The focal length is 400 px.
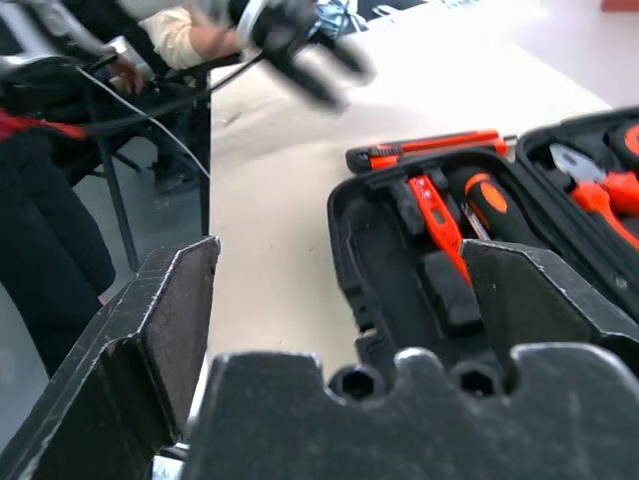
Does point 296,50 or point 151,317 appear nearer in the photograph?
point 151,317

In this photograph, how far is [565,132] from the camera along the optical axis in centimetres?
30.9

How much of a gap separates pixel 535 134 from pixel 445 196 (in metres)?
0.09

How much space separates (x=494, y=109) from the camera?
1.307 feet

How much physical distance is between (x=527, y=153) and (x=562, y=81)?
17.2 cm

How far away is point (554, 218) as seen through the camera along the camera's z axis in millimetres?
248

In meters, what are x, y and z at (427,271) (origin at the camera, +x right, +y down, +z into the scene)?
(0.070, 0.022, 0.247)

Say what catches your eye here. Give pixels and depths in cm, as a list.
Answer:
- table [270,150]: 42.6 cm

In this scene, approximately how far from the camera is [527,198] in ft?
0.89

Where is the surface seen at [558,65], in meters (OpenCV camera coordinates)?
(0.271, -0.190, 0.438)

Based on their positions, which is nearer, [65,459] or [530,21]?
[65,459]

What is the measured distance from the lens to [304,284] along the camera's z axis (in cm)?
28.8

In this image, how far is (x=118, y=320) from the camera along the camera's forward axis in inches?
2.39

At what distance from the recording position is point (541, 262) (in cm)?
7.3

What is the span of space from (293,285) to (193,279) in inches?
8.22

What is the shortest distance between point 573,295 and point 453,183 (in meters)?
0.26

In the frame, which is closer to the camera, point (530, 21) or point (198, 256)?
point (198, 256)

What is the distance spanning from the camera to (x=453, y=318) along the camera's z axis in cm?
22.3
